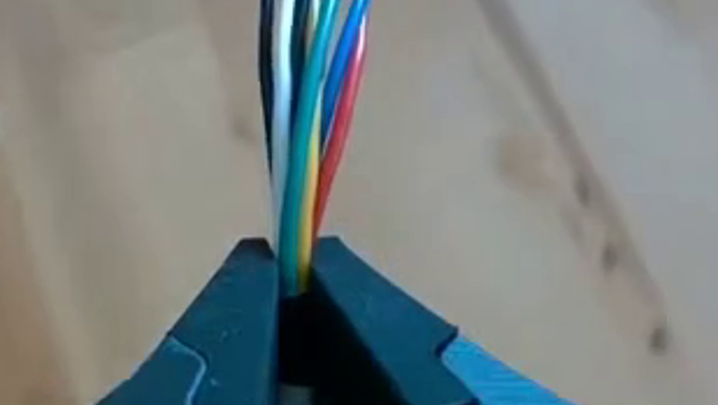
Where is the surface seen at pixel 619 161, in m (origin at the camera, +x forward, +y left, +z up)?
(0.253, -0.080, 0.013)

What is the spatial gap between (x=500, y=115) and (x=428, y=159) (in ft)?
0.091

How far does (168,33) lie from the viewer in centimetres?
27.0

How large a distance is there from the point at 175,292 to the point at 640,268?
0.146 meters

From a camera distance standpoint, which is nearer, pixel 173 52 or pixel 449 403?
pixel 449 403

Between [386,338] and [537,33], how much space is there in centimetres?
20.9

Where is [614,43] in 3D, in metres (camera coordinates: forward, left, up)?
(0.262, -0.082, 0.053)

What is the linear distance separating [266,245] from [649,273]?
176 millimetres

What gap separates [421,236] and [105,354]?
0.368 ft

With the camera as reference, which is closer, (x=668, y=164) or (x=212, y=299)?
(x=212, y=299)

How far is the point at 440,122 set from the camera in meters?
0.258

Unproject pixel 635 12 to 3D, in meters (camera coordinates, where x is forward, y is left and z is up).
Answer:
(0.264, -0.090, 0.063)

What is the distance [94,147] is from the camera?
0.263 m

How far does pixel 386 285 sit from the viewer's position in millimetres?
89

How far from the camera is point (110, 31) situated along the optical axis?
27.2 cm

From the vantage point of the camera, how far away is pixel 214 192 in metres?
0.257

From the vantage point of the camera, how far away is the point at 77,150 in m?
0.263

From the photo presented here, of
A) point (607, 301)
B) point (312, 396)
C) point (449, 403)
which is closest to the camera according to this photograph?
point (449, 403)

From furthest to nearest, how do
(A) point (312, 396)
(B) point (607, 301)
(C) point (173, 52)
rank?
(C) point (173, 52) > (B) point (607, 301) > (A) point (312, 396)

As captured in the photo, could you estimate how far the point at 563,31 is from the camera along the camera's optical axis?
263 mm

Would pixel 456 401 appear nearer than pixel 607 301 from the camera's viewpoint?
Yes

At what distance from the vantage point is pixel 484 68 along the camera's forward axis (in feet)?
0.859

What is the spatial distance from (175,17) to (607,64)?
0.151 metres
